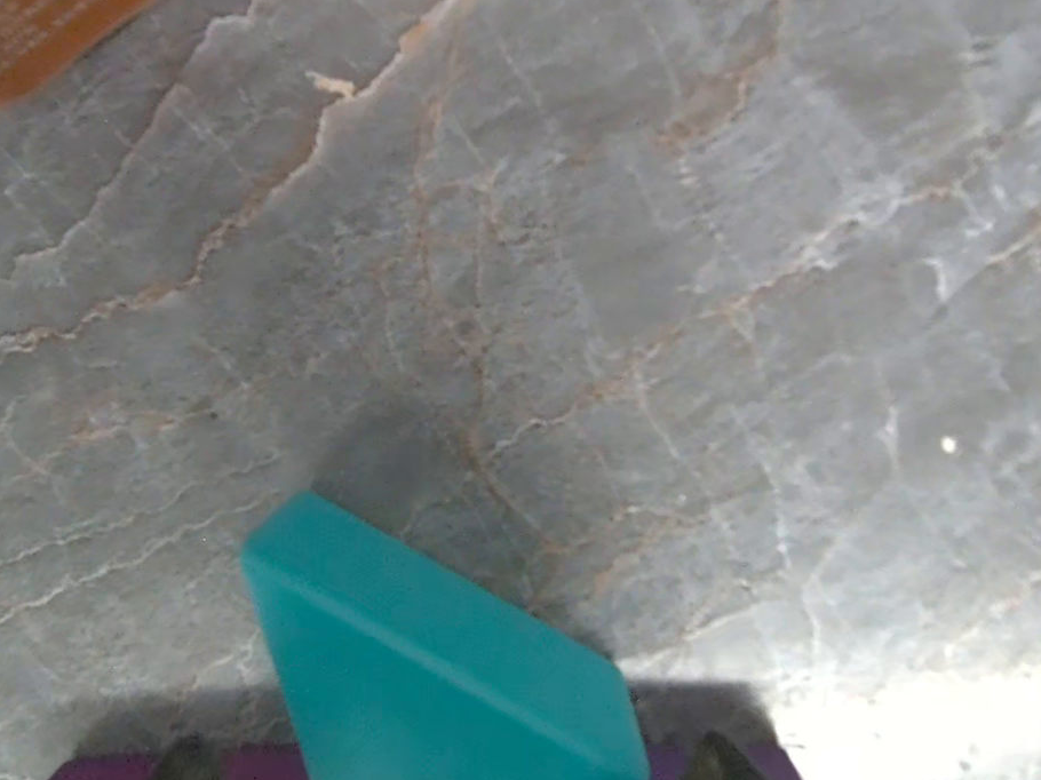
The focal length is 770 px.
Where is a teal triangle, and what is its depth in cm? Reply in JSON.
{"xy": [467, 723], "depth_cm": 9.8}
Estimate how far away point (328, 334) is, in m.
0.124
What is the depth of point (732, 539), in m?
0.120
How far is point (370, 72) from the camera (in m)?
0.119
